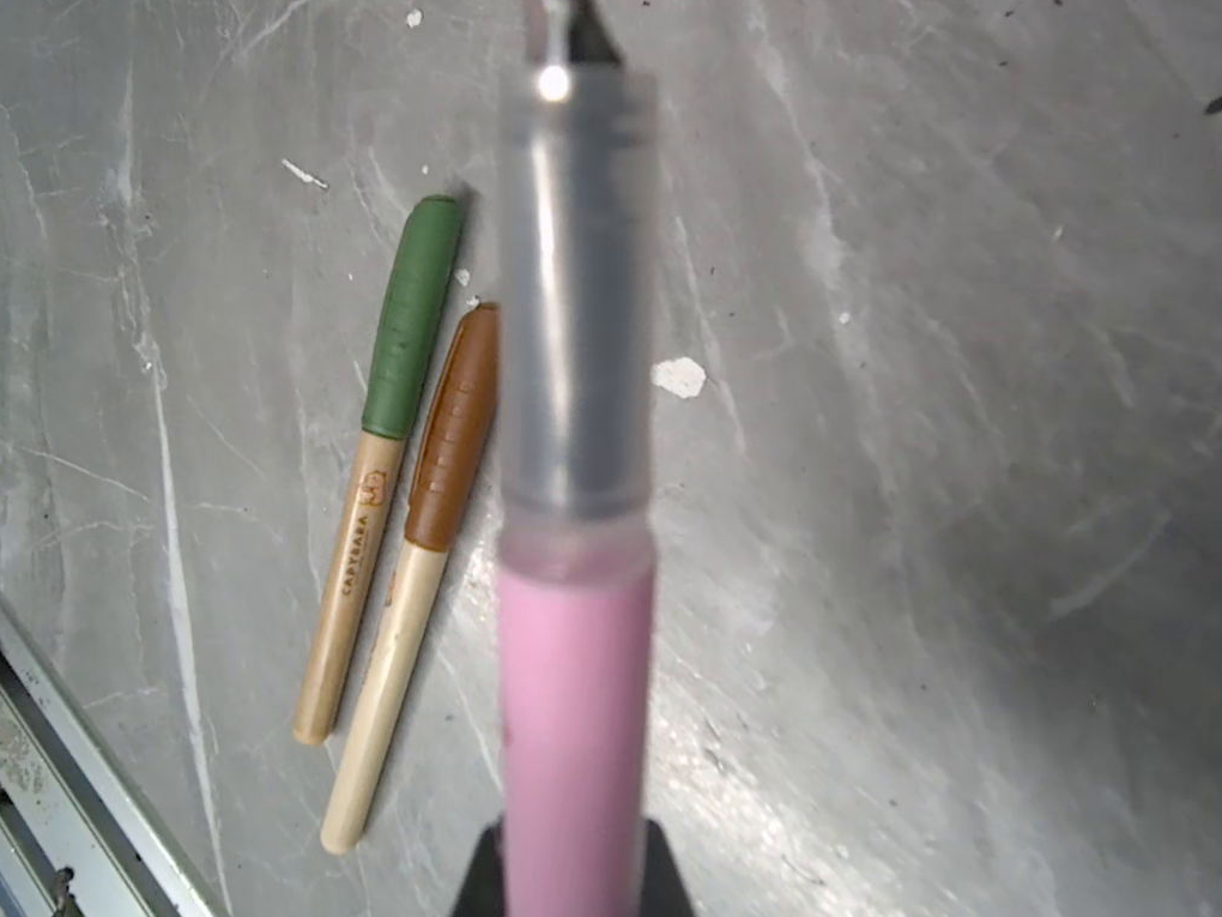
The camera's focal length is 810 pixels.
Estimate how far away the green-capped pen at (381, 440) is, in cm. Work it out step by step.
Physical size ≈ 13.7 cm
Edges: (312, 743), (438, 195)
Apparent size = √((438 − 312)² + (743 − 195)²) = 562 px
Depth = focal length × physical size / apparent size = 810 × 13.7 / 562 = 19.7 cm
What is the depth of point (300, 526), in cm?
22.6
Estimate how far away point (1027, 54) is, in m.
0.16
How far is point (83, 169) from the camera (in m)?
0.27
